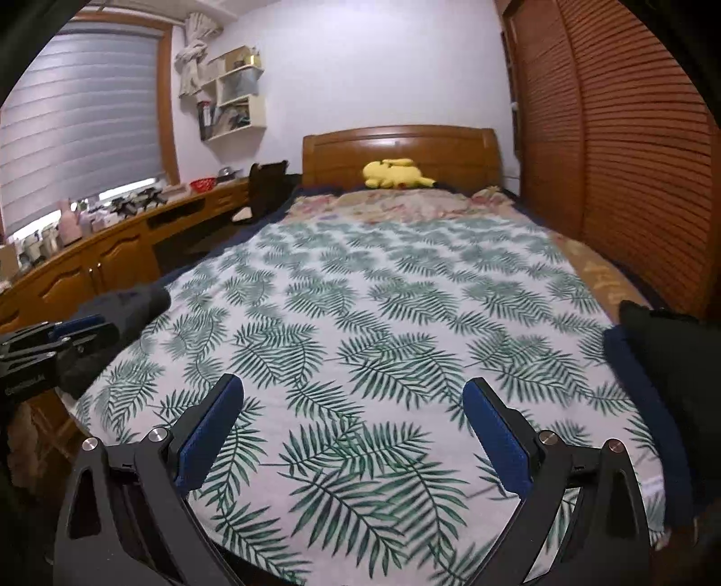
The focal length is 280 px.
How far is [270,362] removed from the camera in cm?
40.5

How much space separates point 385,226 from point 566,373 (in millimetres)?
881

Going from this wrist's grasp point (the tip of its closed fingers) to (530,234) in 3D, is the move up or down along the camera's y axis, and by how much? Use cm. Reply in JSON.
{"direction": "up", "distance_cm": 24.0}

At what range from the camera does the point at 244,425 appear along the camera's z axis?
11.70 inches

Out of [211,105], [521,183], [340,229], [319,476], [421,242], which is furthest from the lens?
[211,105]

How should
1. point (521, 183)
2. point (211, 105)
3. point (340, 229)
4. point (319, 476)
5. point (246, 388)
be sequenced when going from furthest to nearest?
point (211, 105), point (521, 183), point (340, 229), point (246, 388), point (319, 476)

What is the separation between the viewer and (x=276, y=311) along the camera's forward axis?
543 mm

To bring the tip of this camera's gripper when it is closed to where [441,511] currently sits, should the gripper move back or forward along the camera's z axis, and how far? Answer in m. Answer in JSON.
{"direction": "forward", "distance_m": 0.060}

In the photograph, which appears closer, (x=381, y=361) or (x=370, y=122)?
(x=381, y=361)

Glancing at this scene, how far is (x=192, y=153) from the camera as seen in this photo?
1.778m

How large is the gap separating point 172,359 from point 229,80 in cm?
234.7

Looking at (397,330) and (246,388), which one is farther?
(397,330)

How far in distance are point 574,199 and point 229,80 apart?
8.180 feet

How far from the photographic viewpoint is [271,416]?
1.021ft

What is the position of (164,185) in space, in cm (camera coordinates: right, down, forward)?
(-142.9, -86.9, 161.6)

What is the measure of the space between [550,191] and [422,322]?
1175 millimetres

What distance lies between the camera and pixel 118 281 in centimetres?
96.3

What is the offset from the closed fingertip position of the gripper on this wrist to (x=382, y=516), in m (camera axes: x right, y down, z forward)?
(0.024, 0.156, 0.065)

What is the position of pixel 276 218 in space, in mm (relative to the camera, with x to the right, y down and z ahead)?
(-414, -439, 1405)

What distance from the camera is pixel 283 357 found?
415 millimetres

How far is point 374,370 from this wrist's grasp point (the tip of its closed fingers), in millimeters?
255

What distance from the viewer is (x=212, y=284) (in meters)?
0.693

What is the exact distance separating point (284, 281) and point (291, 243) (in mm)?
312

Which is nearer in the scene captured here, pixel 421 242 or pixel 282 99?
pixel 421 242

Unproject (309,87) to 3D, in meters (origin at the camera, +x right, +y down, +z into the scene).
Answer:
(-0.354, -1.690, 1.713)

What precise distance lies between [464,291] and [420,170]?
1.539 metres

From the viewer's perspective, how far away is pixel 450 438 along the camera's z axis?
0.863ft
